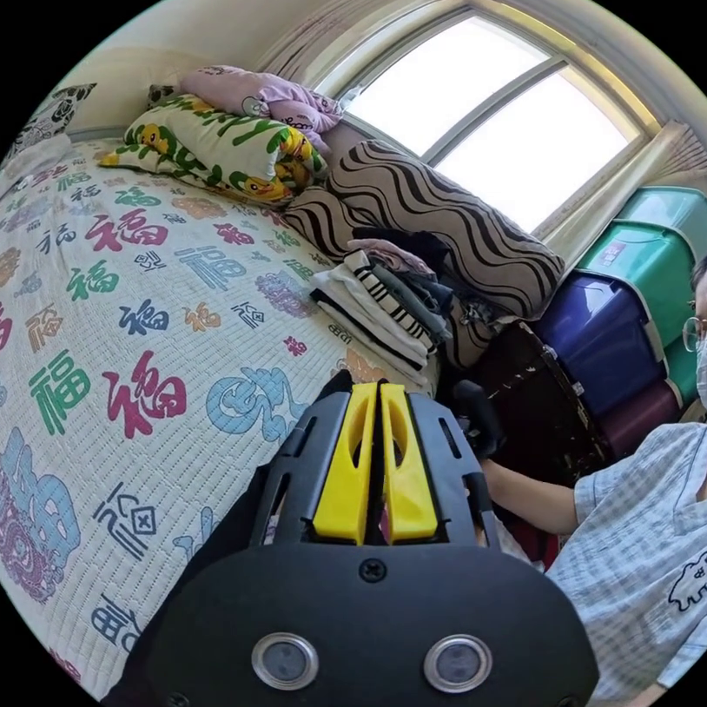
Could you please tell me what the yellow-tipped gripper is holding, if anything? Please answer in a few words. Nothing, it is empty.
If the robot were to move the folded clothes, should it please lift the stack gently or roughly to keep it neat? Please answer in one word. Gently
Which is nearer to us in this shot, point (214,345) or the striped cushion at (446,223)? Point (214,345) sits closer.
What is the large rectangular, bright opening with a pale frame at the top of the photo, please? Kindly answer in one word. Window
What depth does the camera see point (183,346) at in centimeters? 36.1 centimeters, roughly.
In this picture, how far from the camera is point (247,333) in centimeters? 47.0 centimeters or so.
